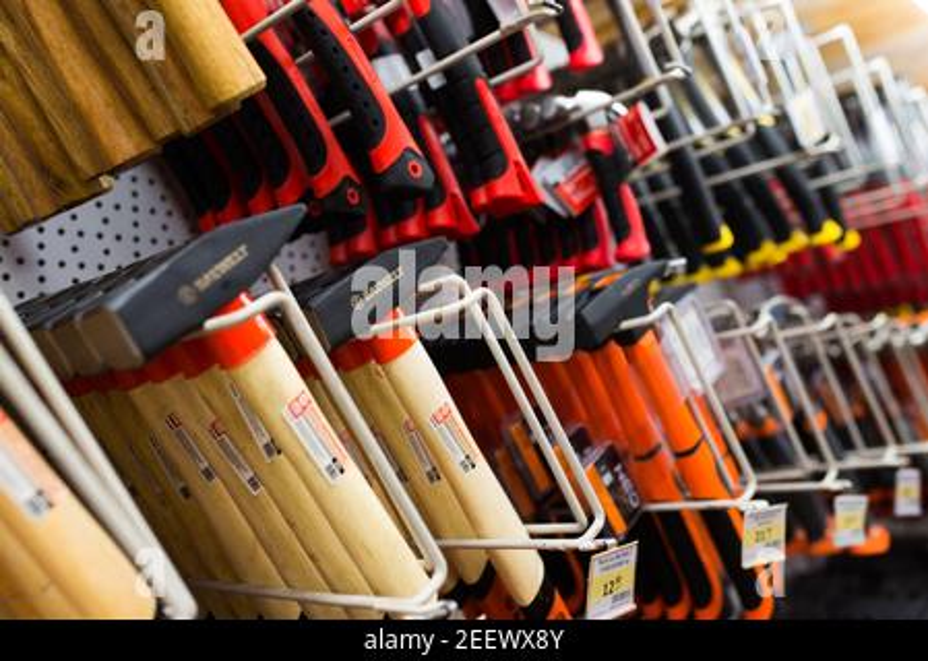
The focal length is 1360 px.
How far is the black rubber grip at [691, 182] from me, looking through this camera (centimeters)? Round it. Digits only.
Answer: 134
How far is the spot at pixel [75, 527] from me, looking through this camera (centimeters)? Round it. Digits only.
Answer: 74
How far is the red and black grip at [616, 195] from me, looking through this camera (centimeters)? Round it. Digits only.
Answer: 122
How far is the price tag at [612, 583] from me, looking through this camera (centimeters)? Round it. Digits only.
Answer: 97
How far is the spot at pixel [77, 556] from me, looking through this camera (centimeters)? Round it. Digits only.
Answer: 74
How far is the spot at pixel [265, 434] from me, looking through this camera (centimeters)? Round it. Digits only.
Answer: 82
